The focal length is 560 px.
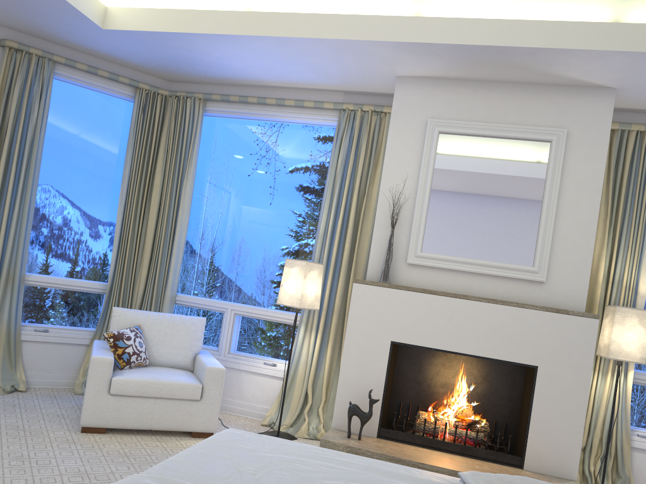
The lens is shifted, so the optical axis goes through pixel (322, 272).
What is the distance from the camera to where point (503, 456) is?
331 centimetres

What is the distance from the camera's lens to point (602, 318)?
361 centimetres

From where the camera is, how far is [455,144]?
356 centimetres

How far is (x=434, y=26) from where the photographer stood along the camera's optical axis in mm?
3141

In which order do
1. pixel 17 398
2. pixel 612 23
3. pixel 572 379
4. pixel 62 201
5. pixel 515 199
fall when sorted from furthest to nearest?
pixel 62 201
pixel 17 398
pixel 515 199
pixel 572 379
pixel 612 23

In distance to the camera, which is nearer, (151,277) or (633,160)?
(633,160)

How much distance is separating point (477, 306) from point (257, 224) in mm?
1832

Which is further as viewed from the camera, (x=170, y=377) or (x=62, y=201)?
(x=62, y=201)

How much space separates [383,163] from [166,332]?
1.85 metres

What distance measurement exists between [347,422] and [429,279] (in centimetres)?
104

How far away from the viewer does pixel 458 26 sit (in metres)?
3.11

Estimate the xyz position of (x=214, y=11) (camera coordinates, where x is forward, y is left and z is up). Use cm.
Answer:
(347, 68, 162)

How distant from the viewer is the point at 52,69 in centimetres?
401

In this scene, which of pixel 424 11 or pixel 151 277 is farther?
pixel 151 277

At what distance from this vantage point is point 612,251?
3642 millimetres

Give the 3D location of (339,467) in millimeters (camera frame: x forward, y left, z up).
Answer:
(1697, -49, -594)

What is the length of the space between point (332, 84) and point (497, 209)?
1496mm

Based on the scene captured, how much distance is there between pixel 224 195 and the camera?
4423mm

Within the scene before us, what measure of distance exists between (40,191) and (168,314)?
4.49 ft

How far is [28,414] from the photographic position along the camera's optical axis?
343 cm

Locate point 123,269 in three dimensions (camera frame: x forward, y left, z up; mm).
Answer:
(4364, 1555, 20)

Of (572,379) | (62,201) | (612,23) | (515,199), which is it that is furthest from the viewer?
(62,201)

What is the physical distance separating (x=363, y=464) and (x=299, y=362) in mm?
2318
